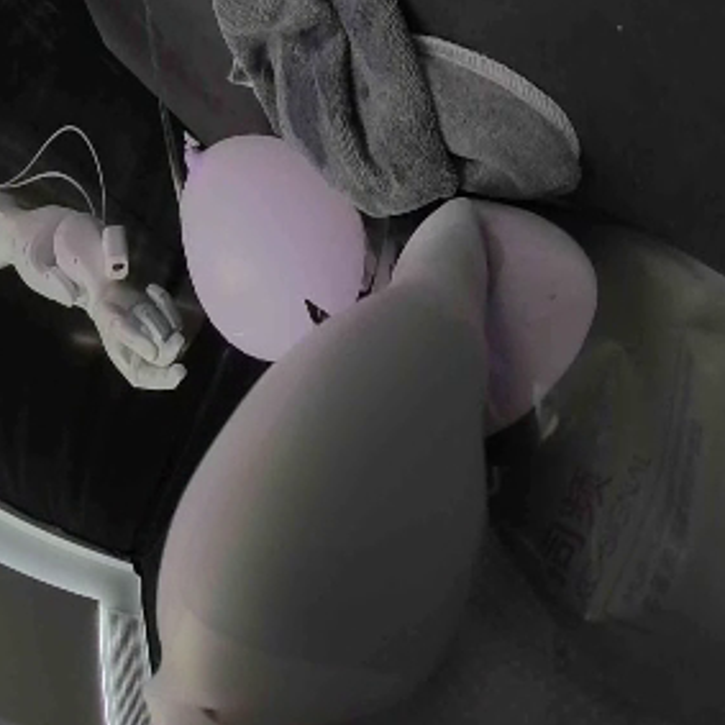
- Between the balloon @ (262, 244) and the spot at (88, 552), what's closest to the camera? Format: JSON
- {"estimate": "balloon @ (262, 244)"}
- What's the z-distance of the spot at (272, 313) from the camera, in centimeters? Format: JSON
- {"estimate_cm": 26.0}
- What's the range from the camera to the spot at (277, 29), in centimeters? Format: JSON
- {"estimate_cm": 11.9}
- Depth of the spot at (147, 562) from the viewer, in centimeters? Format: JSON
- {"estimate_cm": 151.5}
